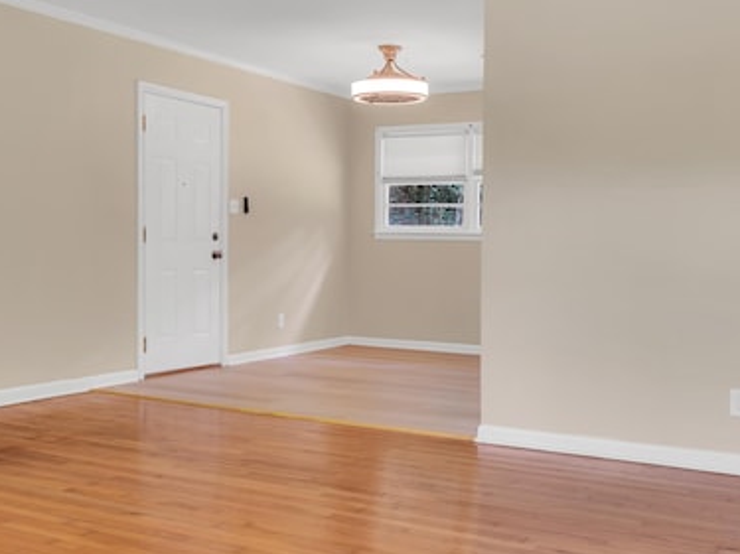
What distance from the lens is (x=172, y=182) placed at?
639 centimetres

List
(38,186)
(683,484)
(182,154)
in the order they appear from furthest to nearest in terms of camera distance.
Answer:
1. (182,154)
2. (38,186)
3. (683,484)

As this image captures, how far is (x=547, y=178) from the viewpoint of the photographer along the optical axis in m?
4.12

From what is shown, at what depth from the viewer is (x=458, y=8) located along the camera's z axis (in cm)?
511

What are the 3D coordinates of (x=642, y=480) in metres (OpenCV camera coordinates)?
(1.20, 0.89, 3.65)

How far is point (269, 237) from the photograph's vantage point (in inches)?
290

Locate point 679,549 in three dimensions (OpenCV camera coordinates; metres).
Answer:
(1.06, 0.93, 2.84)

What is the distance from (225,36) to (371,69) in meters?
1.46

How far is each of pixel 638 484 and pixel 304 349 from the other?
454 centimetres

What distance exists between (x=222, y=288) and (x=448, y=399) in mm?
2302

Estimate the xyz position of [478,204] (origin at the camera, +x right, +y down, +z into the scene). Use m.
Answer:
(1.01, -0.68, 7.72)

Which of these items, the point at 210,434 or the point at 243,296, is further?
the point at 243,296

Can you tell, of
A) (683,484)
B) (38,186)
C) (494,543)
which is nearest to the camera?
(494,543)

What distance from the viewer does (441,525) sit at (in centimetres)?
311

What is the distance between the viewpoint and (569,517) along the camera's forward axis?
318cm

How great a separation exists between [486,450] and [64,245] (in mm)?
3131

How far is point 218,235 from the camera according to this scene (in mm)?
6836

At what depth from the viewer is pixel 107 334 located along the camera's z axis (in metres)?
5.94

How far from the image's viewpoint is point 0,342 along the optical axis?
207 inches

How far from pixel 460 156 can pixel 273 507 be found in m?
5.08

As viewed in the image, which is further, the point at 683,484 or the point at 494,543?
the point at 683,484

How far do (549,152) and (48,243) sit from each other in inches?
129

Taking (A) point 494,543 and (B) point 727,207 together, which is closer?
(A) point 494,543
